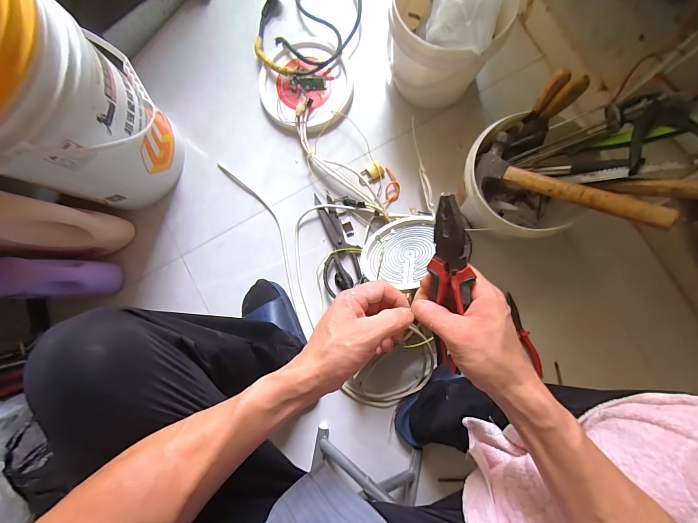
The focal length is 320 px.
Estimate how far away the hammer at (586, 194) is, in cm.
55.5
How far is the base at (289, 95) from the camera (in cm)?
77.7
